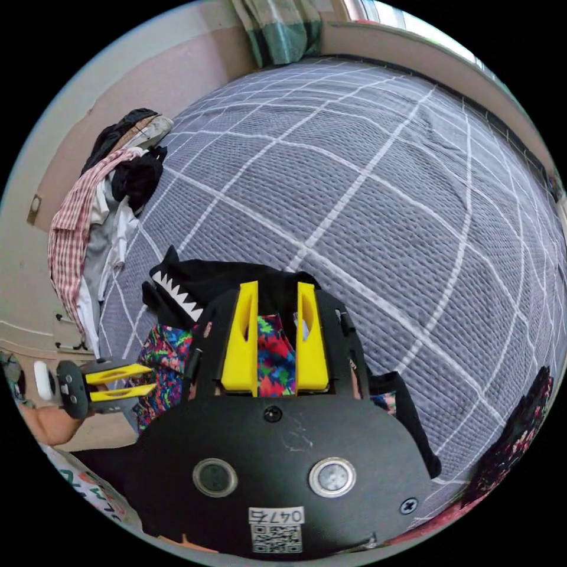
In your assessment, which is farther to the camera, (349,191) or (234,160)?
(234,160)

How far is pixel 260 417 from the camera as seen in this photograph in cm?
4.3

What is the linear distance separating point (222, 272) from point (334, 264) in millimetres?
136

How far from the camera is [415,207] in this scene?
0.16 metres

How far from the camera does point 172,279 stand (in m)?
0.21

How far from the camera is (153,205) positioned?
0.27m

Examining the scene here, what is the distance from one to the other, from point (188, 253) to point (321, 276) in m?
0.20

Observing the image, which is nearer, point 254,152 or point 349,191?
point 349,191

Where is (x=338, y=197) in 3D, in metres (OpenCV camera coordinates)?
(0.068, -0.113, 0.186)

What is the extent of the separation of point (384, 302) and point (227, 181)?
284mm

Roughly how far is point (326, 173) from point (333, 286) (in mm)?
159

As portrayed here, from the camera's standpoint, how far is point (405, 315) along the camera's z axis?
0.15m

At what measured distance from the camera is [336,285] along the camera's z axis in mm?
171

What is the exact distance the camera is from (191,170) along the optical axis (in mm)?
260

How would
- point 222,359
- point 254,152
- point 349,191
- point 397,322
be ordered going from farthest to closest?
point 254,152, point 349,191, point 397,322, point 222,359

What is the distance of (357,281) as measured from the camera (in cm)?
16.7

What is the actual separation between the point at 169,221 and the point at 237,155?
172 millimetres

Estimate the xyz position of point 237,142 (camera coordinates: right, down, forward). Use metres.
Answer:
(-0.097, -0.290, 0.249)

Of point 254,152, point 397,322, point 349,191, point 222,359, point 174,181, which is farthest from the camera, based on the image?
point 174,181

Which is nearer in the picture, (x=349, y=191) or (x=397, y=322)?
(x=397, y=322)

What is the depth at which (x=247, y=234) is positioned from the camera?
7.98 inches

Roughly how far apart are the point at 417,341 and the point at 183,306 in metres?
0.28

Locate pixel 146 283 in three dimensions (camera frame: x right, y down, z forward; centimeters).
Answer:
(-22.1, -0.5, 20.8)
